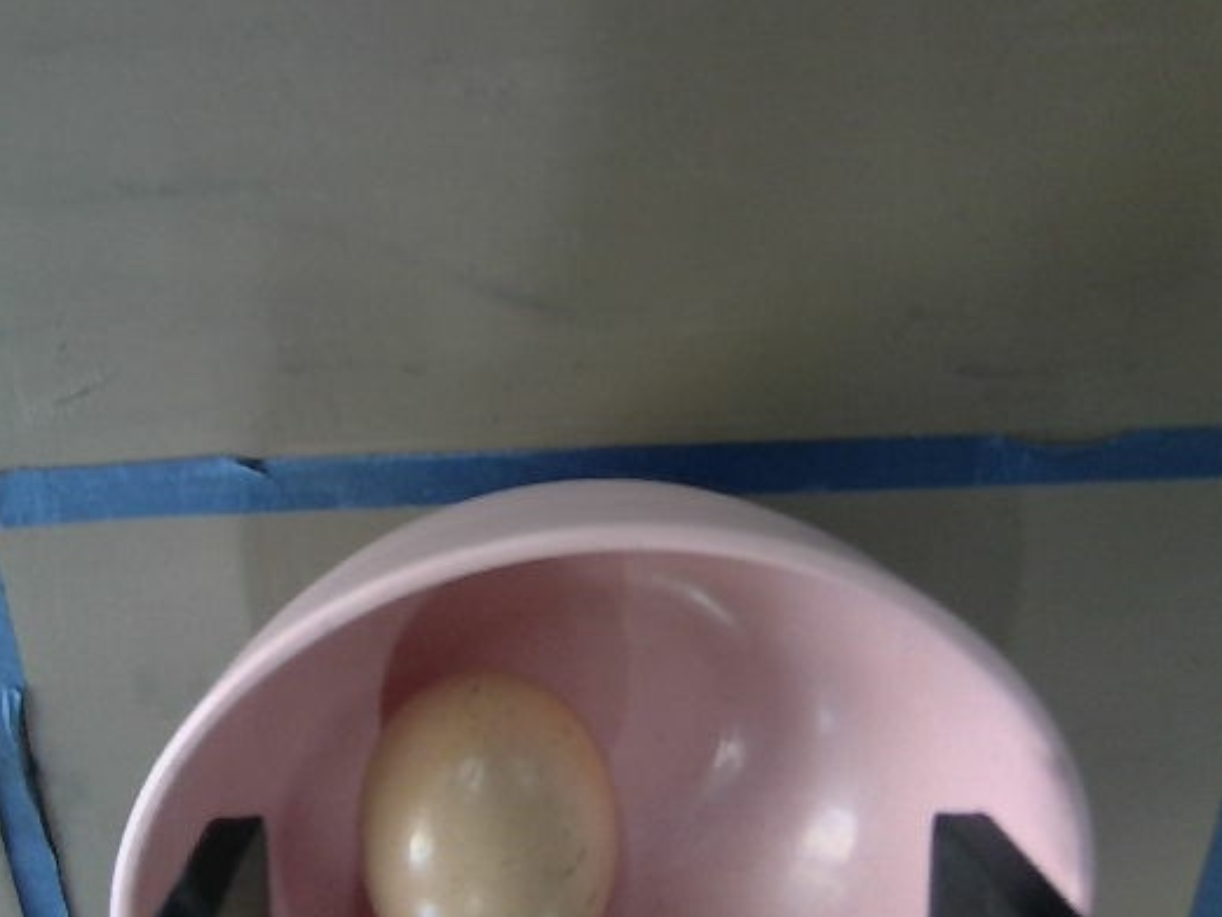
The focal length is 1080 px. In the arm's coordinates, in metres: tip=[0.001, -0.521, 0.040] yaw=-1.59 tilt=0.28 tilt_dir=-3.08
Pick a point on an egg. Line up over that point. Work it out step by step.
Egg: at (489, 800)
Spot straight below the gripper: (585, 789)
Error right in the image ≈ -0.016 m
Error up in the image ≈ 0.001 m
Image right, in the arm's axes = (cos(yaw), sin(yaw)) = (cos(-1.59), sin(-1.59)) = (-0.019, -1.000)
Image up, in the arm's axes = (-sin(yaw), cos(yaw)) = (1.000, -0.019)
Move = error right × image right + error up × image up = -0.016 × (-0.019, -1.000) + 0.001 × (1.000, -0.019) = (0.001, 0.016) m
Target = tip + move = (0.001, -0.521) + (0.001, 0.016) = (0.002, -0.505) m
Length of the move = √(0.001² + 0.016²) = 0.016 m
Lined up to begin with (within 0.02 m)? 0.016 < 0.02, so yes
